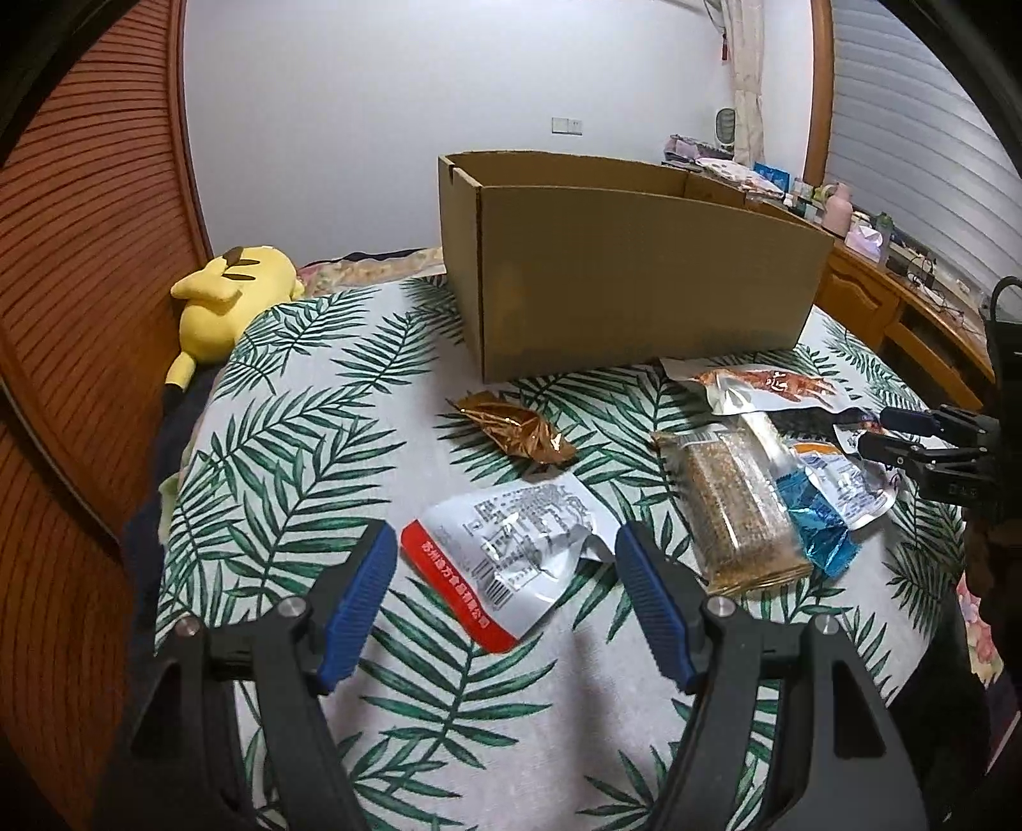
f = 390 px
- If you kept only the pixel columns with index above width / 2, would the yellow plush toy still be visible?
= no
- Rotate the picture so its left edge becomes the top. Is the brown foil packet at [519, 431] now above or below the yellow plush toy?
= below
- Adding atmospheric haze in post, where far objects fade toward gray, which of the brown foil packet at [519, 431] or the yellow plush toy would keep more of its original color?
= the brown foil packet
